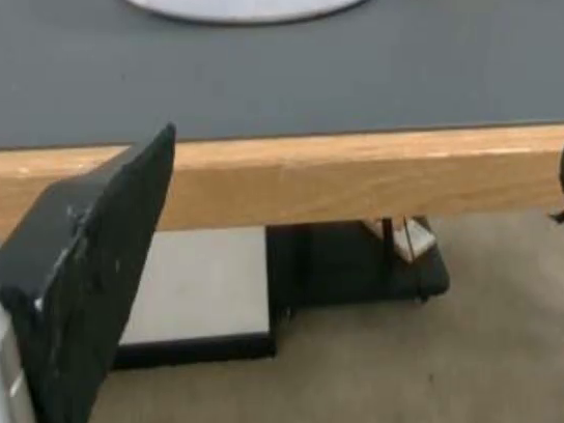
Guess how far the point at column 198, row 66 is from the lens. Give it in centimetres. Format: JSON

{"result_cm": 25.9}

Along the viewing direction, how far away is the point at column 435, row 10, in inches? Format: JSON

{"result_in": 12.3}

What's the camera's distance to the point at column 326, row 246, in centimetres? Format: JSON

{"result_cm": 133.9}

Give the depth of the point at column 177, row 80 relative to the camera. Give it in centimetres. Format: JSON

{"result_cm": 25.0}

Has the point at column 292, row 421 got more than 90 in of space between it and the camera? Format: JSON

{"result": false}

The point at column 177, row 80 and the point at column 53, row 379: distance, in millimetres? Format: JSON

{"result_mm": 179}

